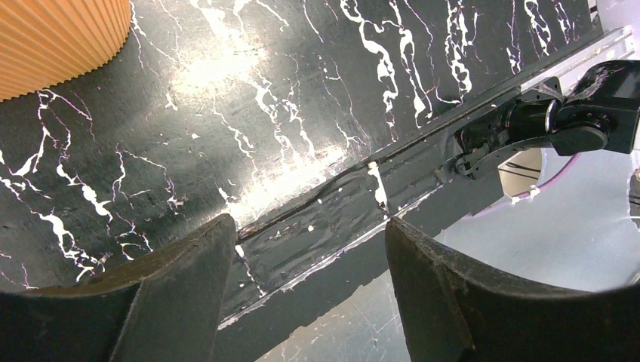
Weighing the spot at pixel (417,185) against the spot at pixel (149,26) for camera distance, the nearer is the spot at pixel (149,26).
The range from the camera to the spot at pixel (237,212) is 31.5 cm.
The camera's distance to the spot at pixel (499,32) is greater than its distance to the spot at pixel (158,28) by 14.6 cm.
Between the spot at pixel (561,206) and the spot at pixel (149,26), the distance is 59.9 cm.
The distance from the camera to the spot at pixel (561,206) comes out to 50.4 cm.
